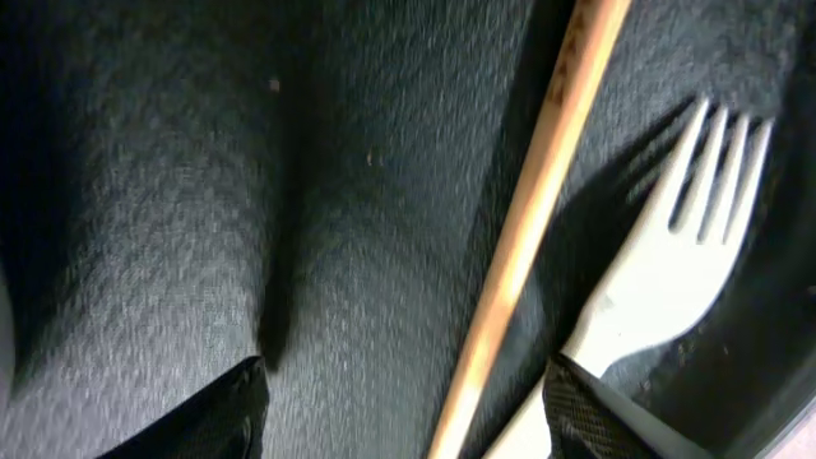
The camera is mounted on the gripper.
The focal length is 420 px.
Left/right offset of the white plastic fork with respect to the end effector?
For the white plastic fork: 52 millimetres to the right.
